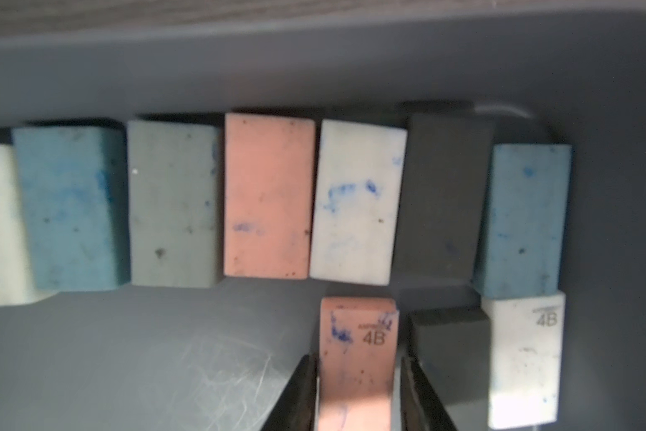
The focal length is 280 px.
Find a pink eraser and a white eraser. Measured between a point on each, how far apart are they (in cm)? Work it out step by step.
Pink eraser: pixel (355, 384), depth ≈ 8.4 cm
White eraser: pixel (524, 359), depth ≈ 9.2 cm
Difference in the image plane ≈ 5.5 cm
Depth difference = 9.2 − 8.4 = 0.8 cm
Total distance = √(difference in the image plane² + depth difference²) = √(5.5² + 0.8²) = 5.6 cm
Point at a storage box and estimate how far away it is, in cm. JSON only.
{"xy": [128, 368], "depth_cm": 9.7}
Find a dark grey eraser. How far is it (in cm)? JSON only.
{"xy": [450, 346], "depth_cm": 8.9}
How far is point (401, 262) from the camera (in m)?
0.08
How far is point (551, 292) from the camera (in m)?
0.09
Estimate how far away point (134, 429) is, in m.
0.10
